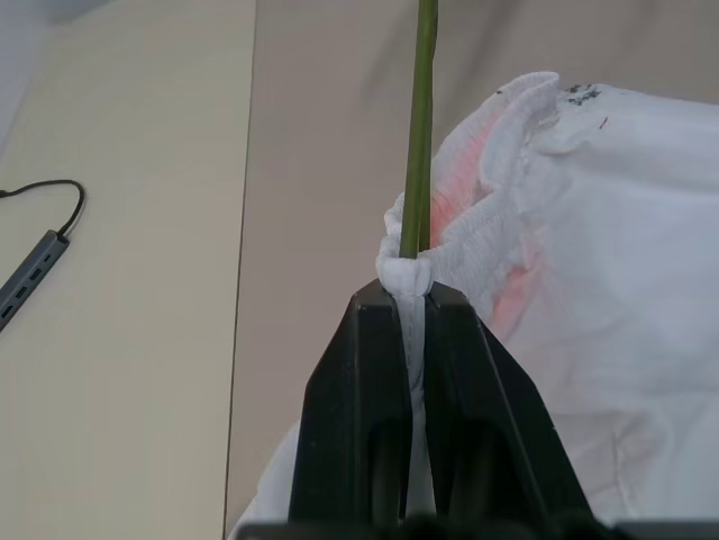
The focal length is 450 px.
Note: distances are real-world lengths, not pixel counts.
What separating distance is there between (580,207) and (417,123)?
164 mm

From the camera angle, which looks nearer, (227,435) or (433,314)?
(433,314)

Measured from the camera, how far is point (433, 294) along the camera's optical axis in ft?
0.27

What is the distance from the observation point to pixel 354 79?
0.37m

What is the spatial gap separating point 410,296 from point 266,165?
30.3cm

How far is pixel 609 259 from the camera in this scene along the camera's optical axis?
0.713 ft

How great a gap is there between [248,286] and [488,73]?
228 millimetres

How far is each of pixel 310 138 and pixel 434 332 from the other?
30.7 centimetres

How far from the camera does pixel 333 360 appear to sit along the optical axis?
0.07 metres

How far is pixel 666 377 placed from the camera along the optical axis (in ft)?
0.62

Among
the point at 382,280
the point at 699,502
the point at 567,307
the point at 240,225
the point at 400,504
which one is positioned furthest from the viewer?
the point at 240,225

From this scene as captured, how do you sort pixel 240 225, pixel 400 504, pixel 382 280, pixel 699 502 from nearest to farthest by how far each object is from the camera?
pixel 400 504
pixel 382 280
pixel 699 502
pixel 240 225

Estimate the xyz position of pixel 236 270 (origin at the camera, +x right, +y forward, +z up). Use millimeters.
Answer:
(-88, 318, 1)

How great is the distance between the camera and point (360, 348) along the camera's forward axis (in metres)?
0.07

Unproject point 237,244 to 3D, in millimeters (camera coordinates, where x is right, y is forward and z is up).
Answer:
(-90, 331, 20)

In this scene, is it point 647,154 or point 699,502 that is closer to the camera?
point 699,502

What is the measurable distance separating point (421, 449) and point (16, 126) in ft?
2.37

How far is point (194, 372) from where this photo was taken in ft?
0.96

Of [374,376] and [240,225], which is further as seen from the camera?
[240,225]

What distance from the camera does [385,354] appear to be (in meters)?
0.07

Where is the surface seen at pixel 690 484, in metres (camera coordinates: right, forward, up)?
(0.126, 0.166, -0.081)

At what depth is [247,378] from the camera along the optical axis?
10.65 inches

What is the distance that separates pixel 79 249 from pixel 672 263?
0.46 m
